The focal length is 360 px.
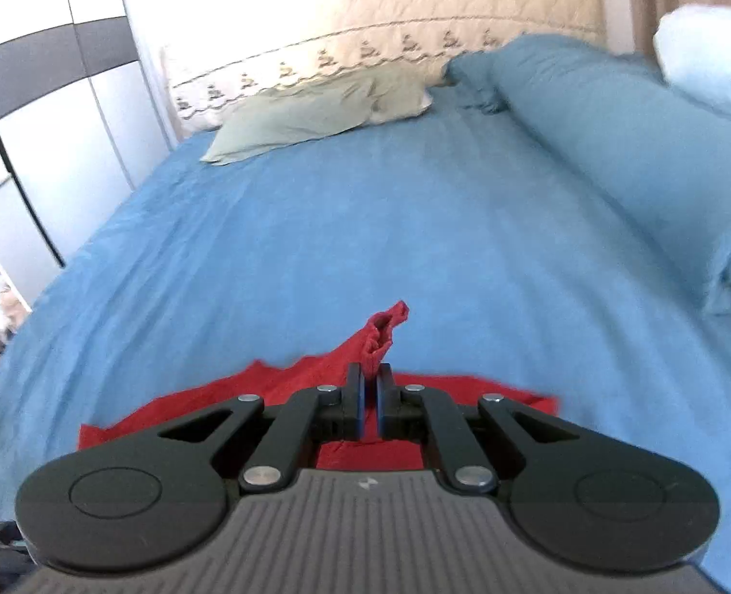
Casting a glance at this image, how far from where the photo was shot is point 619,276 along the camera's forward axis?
37.1cm

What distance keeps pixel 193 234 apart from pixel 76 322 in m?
0.31

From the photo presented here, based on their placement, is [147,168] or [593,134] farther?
[147,168]

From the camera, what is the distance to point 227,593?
33 mm

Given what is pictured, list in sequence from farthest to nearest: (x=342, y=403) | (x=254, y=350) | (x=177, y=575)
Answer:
1. (x=254, y=350)
2. (x=342, y=403)
3. (x=177, y=575)

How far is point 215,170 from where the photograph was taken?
37.20 inches

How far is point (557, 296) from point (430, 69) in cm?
104.6

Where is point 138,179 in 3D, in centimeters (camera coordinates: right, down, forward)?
(-89.1, -46.3, 116.0)

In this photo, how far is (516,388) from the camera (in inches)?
11.99

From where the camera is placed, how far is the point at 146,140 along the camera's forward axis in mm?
1189

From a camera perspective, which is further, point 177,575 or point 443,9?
point 443,9

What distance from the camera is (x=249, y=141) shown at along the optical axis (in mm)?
952

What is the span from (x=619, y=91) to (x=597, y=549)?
0.64 metres

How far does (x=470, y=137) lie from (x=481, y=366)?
66.6 cm

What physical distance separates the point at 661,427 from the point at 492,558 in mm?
325

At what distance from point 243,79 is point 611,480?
1444 millimetres

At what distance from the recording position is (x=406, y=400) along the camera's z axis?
3.89 inches

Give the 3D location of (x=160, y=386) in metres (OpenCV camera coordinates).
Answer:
(-0.258, 0.112, 0.390)

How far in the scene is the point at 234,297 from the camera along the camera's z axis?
495 millimetres

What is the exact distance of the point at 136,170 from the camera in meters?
1.14

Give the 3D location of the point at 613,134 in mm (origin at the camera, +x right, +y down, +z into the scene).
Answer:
(375, -247, 409)

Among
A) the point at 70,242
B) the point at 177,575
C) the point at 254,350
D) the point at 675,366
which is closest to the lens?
the point at 177,575

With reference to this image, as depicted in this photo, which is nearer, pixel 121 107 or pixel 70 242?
pixel 70 242
